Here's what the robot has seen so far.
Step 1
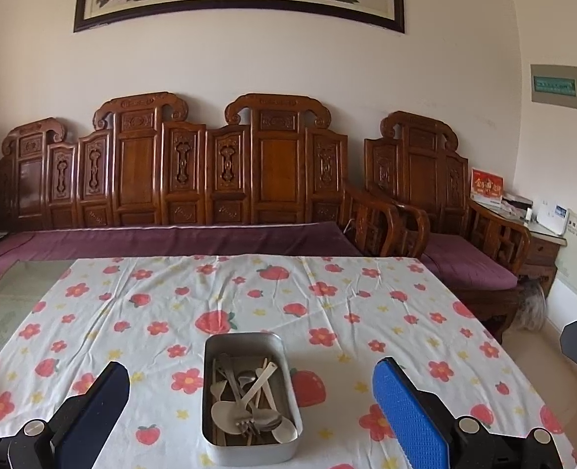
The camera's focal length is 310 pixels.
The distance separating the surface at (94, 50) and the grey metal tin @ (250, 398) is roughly 1.79m.
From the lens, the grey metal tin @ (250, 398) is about 0.38m away.
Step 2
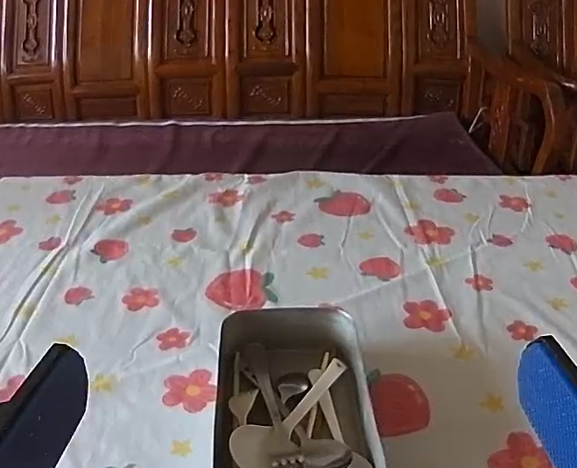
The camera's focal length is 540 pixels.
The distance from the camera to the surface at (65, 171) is 1.16m.
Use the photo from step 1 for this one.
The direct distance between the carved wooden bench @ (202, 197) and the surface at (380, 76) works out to 1.16m.
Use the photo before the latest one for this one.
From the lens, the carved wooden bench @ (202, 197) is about 1.43m away.
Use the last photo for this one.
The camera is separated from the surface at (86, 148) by 1.28m.
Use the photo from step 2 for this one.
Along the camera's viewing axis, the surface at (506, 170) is 1.17m out.
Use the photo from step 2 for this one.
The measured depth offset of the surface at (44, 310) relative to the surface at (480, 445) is 0.15m.
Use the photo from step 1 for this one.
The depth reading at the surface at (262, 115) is 1.42m.
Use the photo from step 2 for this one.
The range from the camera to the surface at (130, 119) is 1.47m.
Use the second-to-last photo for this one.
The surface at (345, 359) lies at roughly 0.50m from the camera.
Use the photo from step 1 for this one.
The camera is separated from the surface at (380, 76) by 1.46m.
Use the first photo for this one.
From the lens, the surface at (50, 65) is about 1.15m away.
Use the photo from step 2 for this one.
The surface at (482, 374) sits 0.49m from the camera.
